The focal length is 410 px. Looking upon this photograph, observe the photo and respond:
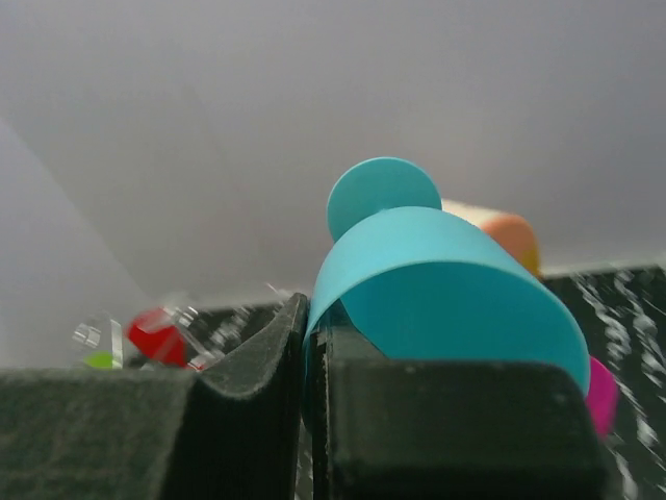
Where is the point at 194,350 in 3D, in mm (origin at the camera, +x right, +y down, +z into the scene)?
(-303, 210, 886)

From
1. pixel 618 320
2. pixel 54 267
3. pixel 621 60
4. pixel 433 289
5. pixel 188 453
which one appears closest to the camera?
pixel 188 453

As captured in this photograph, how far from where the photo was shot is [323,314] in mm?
115

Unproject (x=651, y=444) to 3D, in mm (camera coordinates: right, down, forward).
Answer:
(375, 224, 478)

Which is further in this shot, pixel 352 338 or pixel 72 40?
pixel 72 40

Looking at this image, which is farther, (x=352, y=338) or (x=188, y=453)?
(x=352, y=338)

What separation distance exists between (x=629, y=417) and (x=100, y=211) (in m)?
1.058

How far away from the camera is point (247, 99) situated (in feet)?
2.327

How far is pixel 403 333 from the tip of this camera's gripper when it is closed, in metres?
0.050

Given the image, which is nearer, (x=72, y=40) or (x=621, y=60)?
(x=621, y=60)

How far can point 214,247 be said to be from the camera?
3.086 ft

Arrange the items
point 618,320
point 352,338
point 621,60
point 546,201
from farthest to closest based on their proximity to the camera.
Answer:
point 546,201
point 618,320
point 621,60
point 352,338

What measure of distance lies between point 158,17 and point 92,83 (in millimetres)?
203

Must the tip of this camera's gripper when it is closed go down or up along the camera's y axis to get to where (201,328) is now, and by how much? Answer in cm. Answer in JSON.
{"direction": "down", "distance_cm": 15.7}

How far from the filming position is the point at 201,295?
1.062 metres

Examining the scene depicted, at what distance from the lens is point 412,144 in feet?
2.266

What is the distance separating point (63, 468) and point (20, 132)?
1047 millimetres

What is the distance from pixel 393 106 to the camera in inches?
25.96

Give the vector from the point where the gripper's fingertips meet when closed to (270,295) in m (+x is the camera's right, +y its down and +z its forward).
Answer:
(-0.142, 0.081, 0.819)

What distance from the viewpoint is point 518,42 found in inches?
22.12

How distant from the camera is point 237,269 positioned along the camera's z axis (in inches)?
38.06

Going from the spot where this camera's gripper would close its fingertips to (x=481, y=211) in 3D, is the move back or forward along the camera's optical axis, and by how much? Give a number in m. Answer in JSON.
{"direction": "forward", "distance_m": 0.374}

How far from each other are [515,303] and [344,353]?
0.272 feet

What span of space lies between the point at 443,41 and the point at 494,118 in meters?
0.140

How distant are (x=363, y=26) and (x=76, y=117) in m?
0.593

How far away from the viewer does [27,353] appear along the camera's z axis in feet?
2.603

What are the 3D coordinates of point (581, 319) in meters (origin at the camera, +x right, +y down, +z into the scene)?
(0.390, 0.103, 0.640)
